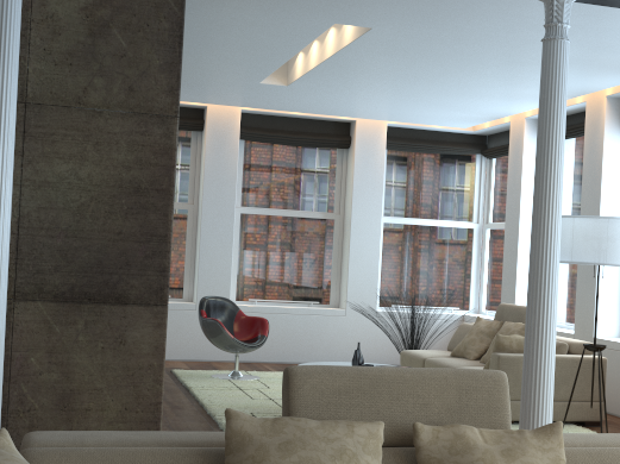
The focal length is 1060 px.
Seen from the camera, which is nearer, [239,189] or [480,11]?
[480,11]

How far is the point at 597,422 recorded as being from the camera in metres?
8.74

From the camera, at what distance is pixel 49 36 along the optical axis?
5532 millimetres

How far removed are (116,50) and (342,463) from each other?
313cm

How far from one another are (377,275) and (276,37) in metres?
5.23

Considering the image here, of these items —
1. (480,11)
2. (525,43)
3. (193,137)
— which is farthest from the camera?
(193,137)

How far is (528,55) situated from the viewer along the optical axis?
27.3 feet

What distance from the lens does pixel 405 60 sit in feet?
29.1

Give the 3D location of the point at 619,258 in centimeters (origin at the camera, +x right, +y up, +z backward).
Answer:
(233, -20, -780)

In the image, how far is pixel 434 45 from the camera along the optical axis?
821 centimetres

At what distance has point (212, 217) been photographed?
1253 cm

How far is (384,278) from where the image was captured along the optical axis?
43.8 feet

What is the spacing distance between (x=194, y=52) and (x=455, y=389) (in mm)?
6201

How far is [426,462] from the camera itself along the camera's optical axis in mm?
3339

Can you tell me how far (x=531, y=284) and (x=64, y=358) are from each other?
255 centimetres

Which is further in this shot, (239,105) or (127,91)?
(239,105)

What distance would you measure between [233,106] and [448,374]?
30.7 ft

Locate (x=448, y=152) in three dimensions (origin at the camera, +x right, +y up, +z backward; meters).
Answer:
(1.77, 1.02, -13.46)

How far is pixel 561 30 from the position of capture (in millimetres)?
5886

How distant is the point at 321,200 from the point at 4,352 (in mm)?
8001

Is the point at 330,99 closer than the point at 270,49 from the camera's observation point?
No

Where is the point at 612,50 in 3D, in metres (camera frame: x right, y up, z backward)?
(2.30, 1.38, -7.92)

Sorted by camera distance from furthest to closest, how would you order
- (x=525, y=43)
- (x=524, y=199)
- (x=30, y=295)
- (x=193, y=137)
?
1. (x=193, y=137)
2. (x=524, y=199)
3. (x=525, y=43)
4. (x=30, y=295)
